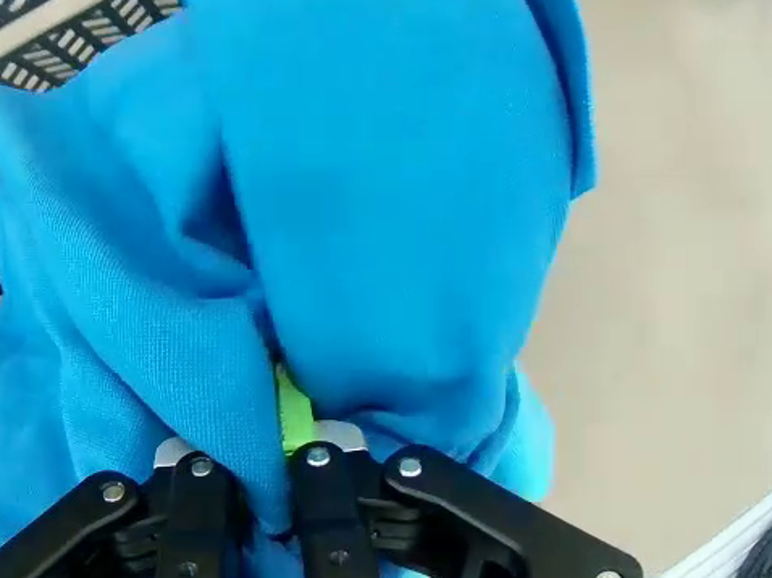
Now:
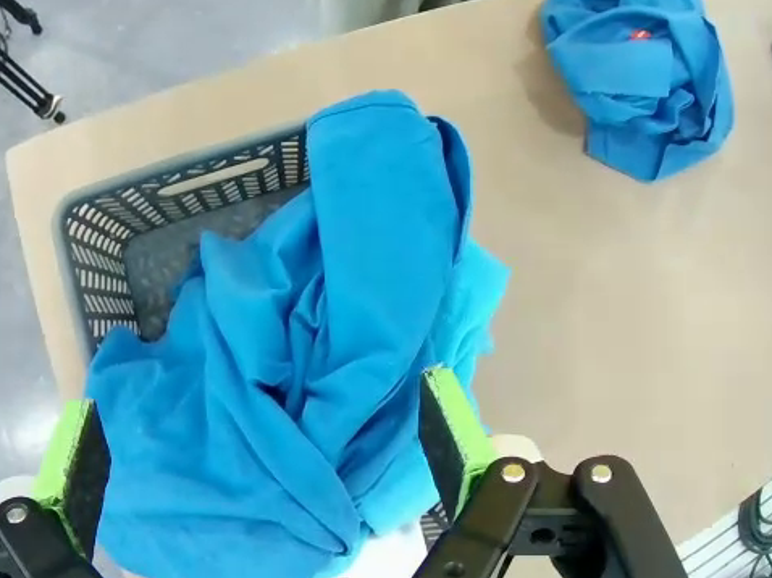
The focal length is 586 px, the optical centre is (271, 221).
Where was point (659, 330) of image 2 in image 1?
[752, 199]
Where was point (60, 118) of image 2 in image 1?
out of view
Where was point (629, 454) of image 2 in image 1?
[719, 379]
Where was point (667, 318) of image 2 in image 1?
[760, 182]
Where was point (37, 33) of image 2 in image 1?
out of view
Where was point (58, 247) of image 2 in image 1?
out of view
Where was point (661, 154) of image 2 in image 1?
out of view
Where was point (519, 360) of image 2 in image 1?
[566, 259]
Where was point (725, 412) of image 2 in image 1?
out of view
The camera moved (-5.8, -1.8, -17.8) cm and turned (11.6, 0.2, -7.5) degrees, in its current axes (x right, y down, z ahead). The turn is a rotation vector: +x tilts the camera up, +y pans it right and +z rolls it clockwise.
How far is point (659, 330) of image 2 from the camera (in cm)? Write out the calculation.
Same point in image 1: (752, 199)
Lens distortion: too large to triangulate
Depth by eye ≈ 46.3 cm
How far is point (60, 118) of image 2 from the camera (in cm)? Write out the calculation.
Same point in image 1: out of view, so can't triangulate
Depth by eye ≈ 147.2 cm
